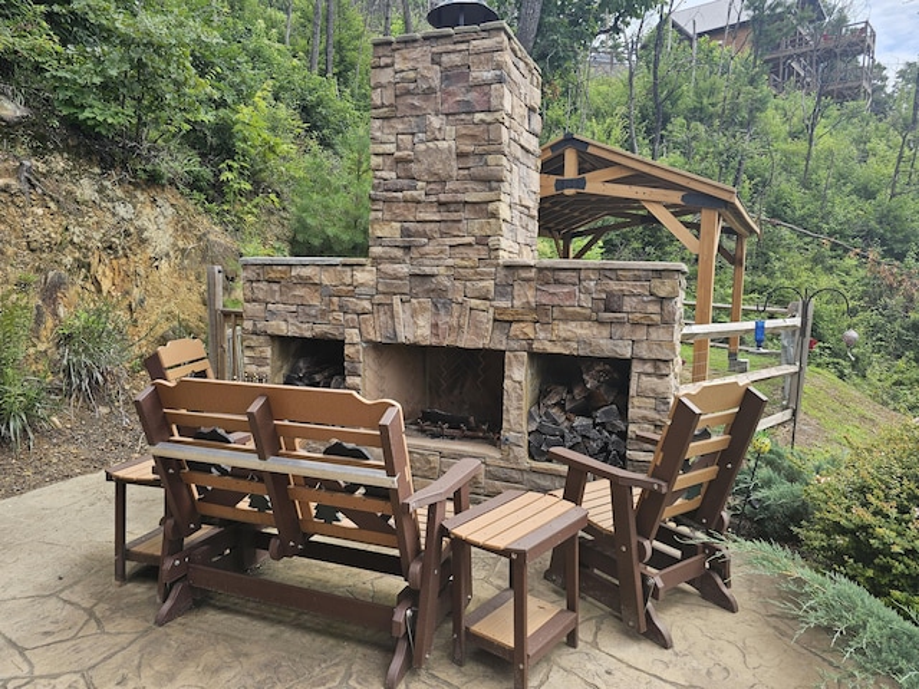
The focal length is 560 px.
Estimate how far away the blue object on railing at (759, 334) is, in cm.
489.6
